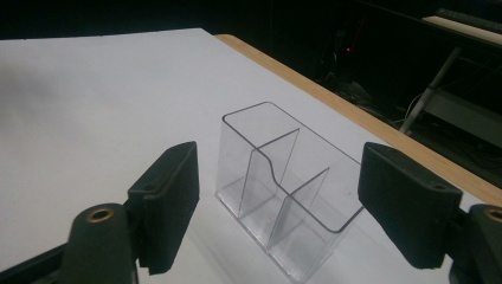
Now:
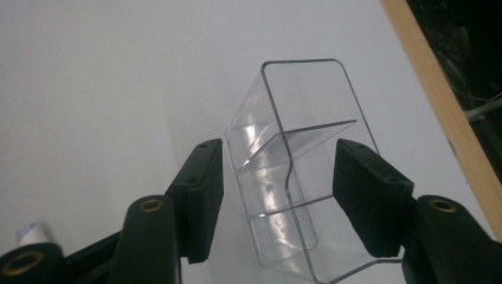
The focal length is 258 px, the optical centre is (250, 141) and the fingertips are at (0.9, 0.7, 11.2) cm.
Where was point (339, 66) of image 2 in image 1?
[273, 105]
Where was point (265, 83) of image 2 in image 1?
[230, 126]
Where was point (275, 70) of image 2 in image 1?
[233, 118]
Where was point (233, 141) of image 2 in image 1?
[226, 198]
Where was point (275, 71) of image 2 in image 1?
[233, 119]
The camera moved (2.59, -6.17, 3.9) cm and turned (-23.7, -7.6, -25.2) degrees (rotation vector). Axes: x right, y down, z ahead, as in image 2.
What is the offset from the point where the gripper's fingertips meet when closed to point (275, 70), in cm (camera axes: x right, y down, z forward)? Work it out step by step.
Match in image 1: (233, 118)
Lens distortion: small
Without the rotation = (233, 118) rotated by (23.7, 7.6, 25.2) degrees = (305, 5)
Shift in y = 5 - 70 = -65 px
Pixels from centre = 5 - 141 = -136 px
Depth = (focal length * move down - pixels from centre * move ahead) / shift = (258 * (-6.17) - (-136) * 3.9) / (-65) = (-1591.86 - (-530.4)) / (-65) = -1061.46 / (-65) = 16.3 cm
Right of the camera = (x - centre x) * depth / focal length = (275 - 250) * 16.3 / 258 = 1.6 cm
Down from the camera = (y - centre y) * depth / focal length = (70 - 141) * 16.3 / 258 = -4.5 cm
Offset = (right, down, depth) - fingertips = (1.6, -4.5, 16.3) - (0.9, 0.7, 11.2) = (0.7, -5.2, 5.1) cm
If I closed now, would that point be between the fingertips? no
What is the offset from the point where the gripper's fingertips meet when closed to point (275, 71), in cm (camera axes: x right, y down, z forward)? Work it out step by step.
Match in image 1: (233, 119)
Lens distortion: small
Without the rotation = (233, 119) rotated by (23.7, 7.6, 25.2) degrees = (305, 6)
Shift in y = 6 - 71 = -65 px
Pixels from centre = 6 - 141 = -135 px
Depth = (focal length * move down - pixels from centre * move ahead) / shift = (258 * (-6.17) - (-135) * 3.9) / (-65) = (-1591.86 - (-526.5)) / (-65) = -1065.36 / (-65) = 16.4 cm
Right of the camera = (x - centre x) * depth / focal length = (275 - 250) * 16.4 / 258 = 1.6 cm
Down from the camera = (y - centre y) * depth / focal length = (71 - 141) * 16.4 / 258 = -4.4 cm
Offset = (right, down, depth) - fingertips = (1.6, -4.4, 16.4) - (0.9, 0.7, 11.2) = (0.7, -5.1, 5.2) cm
If I closed now, would that point be between the fingertips? no
